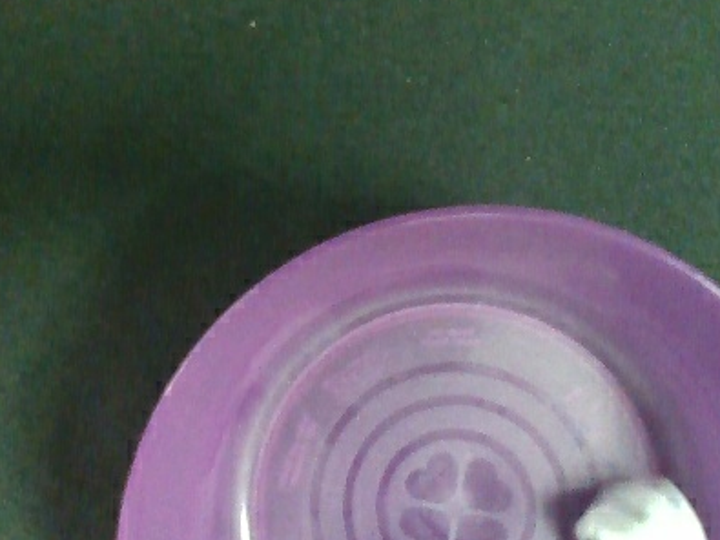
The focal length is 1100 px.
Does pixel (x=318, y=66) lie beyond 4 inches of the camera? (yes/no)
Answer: Yes.
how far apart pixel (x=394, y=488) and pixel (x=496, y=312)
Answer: ~1.6 inches.
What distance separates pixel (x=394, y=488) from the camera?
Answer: ~9.0 inches.
